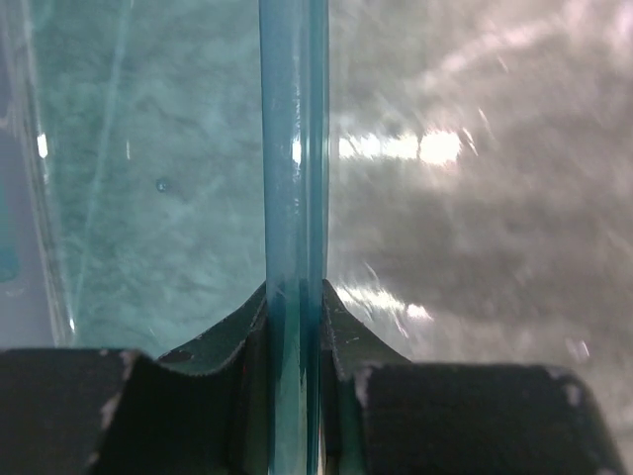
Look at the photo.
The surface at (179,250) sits 0.221 metres from the camera.
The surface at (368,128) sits 0.165 metres from the camera.
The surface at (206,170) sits 0.202 metres from the camera.
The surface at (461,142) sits 0.152 metres from the camera.
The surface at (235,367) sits 0.068 metres from the camera.
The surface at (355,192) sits 0.173 metres from the camera.
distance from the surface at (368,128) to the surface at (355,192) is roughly 0.028 metres
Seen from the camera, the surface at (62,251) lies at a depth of 0.264 metres.
